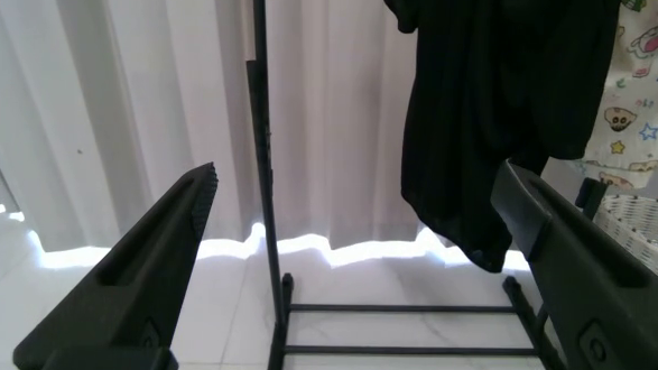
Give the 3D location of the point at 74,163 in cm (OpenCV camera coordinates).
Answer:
(-78.2, -6.7, 110.3)

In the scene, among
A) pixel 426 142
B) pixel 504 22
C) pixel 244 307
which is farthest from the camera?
pixel 244 307

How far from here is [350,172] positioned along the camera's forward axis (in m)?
1.177

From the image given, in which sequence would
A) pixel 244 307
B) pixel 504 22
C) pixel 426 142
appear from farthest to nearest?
1. pixel 244 307
2. pixel 426 142
3. pixel 504 22

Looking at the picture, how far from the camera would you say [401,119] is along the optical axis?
1.077 metres

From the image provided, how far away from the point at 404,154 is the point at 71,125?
977mm

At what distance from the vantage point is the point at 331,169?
1.188 meters

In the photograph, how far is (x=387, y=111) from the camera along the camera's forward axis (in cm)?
107.7

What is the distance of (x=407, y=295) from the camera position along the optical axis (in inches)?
43.44

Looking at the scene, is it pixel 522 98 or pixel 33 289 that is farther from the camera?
pixel 33 289

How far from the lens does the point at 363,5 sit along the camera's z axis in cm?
92.2

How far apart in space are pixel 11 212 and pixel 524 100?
5.506 feet

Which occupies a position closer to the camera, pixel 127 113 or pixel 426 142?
pixel 426 142

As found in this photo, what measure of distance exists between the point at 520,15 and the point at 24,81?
1224 mm

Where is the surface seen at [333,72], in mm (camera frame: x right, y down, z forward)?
(14, -313, 1007)

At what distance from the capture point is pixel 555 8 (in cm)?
50.9

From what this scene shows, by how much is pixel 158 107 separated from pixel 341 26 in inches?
22.90

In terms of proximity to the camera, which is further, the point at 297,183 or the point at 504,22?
the point at 297,183

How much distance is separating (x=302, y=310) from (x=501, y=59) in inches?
31.80

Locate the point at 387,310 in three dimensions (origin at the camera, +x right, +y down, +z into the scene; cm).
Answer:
(16.9, 36.1, 105.0)

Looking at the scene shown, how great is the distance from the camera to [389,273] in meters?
1.177

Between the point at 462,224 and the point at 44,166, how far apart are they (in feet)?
3.989

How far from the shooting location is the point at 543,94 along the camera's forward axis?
19.98 inches
